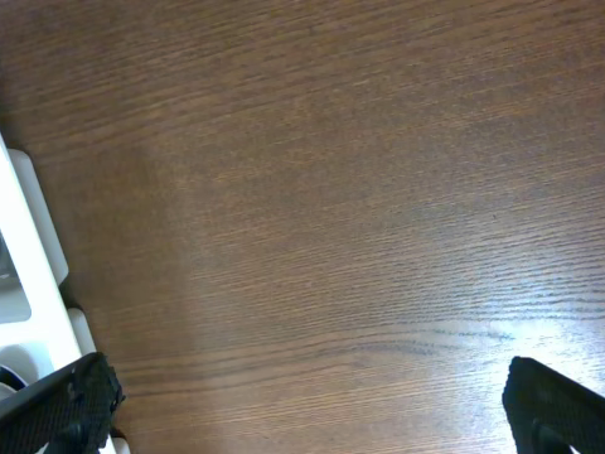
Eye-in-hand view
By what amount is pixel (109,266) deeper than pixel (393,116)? approx. 4.0 cm
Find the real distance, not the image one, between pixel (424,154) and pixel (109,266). approx. 20.5 cm
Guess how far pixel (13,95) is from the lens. approx. 23.6 cm
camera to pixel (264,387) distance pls approx. 27.6 cm
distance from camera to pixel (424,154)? approx. 22.6 cm
